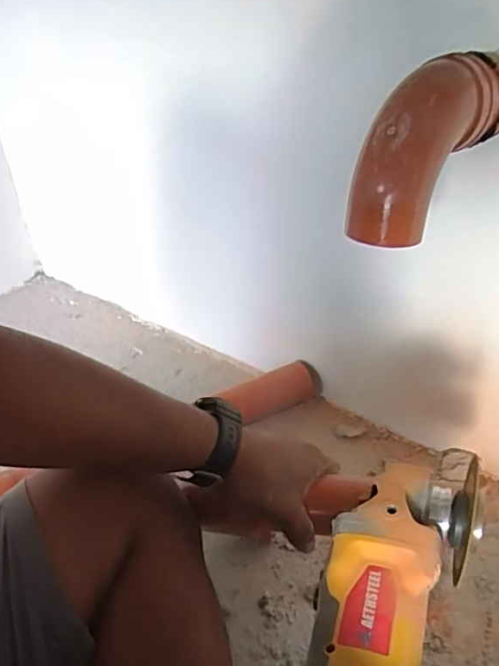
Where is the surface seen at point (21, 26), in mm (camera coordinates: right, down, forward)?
(-362, -476, 1033)

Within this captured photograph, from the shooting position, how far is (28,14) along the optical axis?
1005 millimetres

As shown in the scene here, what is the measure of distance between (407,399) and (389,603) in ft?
1.414

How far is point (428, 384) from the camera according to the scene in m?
0.687

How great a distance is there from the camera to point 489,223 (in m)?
0.567

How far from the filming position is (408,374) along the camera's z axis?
70.7cm

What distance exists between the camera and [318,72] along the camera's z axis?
763 mm

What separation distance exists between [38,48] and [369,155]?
2.774ft

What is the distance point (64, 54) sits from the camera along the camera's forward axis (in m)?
1.027

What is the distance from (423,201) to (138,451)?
26.9cm

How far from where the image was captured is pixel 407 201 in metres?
0.391

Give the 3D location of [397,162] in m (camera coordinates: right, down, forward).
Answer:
(0.098, -0.106, 0.386)

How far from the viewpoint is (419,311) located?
65.7 centimetres

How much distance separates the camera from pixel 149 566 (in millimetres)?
419

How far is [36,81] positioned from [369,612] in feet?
3.534

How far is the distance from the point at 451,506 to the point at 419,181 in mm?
219

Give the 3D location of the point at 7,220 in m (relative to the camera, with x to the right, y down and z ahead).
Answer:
(-0.439, -0.190, 1.115)
